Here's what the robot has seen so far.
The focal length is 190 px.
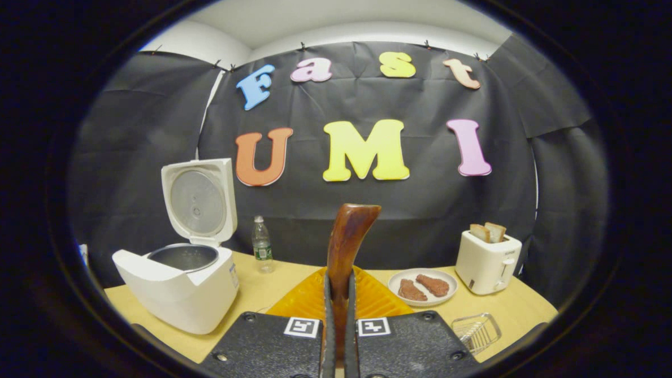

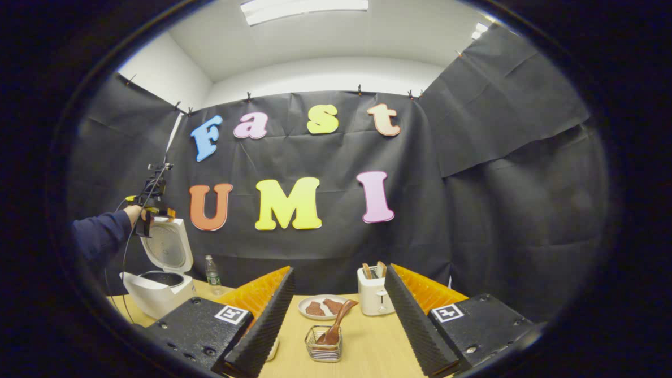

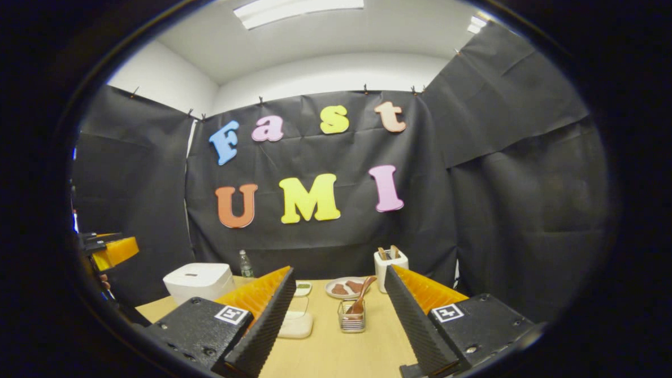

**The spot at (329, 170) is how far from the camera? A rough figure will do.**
1.10 meters

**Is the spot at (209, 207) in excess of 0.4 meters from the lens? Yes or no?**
Yes

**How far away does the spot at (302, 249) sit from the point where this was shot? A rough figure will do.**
0.97 meters

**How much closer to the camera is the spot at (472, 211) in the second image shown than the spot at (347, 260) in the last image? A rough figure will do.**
0.24 meters

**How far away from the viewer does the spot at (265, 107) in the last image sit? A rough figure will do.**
1.19 meters

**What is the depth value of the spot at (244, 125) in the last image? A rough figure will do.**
1.12 meters

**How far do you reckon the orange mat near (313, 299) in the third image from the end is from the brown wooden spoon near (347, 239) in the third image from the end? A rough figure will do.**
0.05 meters

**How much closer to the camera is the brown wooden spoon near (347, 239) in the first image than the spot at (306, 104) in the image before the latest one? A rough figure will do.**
1.01 meters

